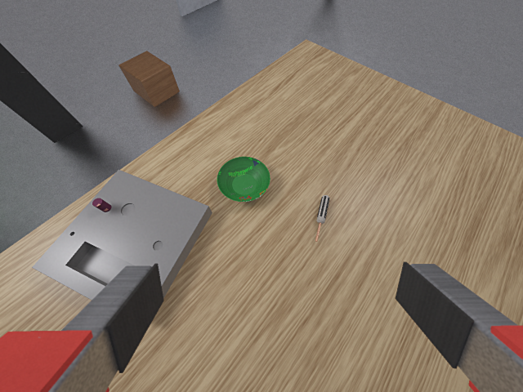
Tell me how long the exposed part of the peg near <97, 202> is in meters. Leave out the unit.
0.025

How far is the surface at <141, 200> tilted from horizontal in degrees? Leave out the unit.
0

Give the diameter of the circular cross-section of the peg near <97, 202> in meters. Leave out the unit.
0.015

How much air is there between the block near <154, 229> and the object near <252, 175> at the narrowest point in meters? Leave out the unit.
0.034

